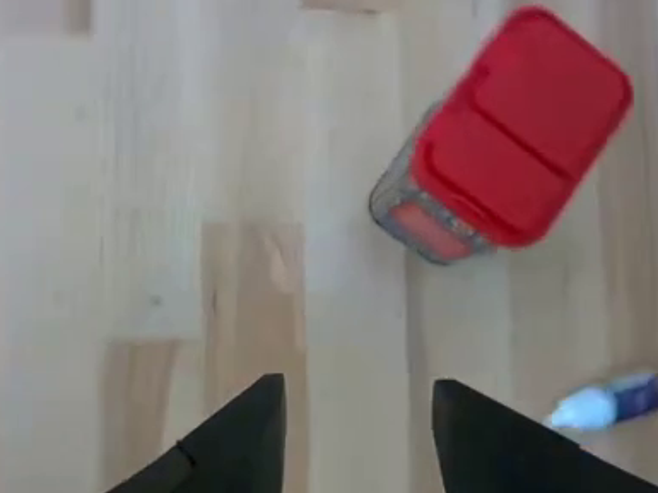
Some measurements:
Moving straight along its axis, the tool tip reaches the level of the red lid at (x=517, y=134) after 73mm.
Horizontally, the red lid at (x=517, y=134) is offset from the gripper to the right.
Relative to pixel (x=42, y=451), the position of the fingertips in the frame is higher.
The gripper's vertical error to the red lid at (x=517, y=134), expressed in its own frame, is 47mm up.
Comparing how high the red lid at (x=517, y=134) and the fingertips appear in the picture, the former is higher.
